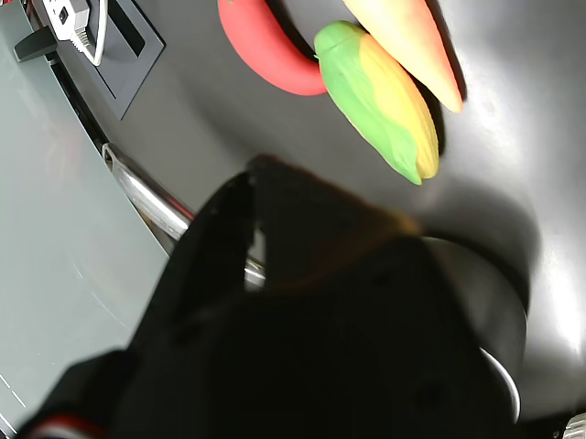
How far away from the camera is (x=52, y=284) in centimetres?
49.5

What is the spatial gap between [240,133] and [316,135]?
87 mm

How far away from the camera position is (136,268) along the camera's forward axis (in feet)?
1.88

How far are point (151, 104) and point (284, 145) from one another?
0.19m

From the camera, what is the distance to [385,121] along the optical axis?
233 mm

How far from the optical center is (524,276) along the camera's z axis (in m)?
0.27

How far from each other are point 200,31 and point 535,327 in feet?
1.39

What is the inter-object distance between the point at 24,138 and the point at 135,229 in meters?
0.24

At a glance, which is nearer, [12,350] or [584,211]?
[584,211]

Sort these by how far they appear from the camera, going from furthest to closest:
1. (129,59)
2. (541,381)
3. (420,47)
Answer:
(129,59), (541,381), (420,47)

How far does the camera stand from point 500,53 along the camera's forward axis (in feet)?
0.66

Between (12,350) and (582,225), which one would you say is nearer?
(582,225)

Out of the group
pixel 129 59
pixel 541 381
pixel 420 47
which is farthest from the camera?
pixel 129 59

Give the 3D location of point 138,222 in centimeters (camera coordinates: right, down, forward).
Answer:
(-22.4, 0.1, 58.0)

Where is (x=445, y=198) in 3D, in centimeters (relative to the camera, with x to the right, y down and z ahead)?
(12.6, -1.8, 28.8)

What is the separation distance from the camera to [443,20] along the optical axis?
0.698 feet

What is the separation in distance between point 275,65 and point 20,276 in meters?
0.47

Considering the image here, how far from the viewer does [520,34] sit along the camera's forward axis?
0.609ft

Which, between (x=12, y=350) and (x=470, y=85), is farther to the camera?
(x=12, y=350)

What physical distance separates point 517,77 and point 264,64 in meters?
0.19

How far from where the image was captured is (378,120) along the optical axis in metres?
0.23

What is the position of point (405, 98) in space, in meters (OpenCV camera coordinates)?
(0.075, -0.077, 0.226)

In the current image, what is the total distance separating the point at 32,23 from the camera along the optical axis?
1.625 feet
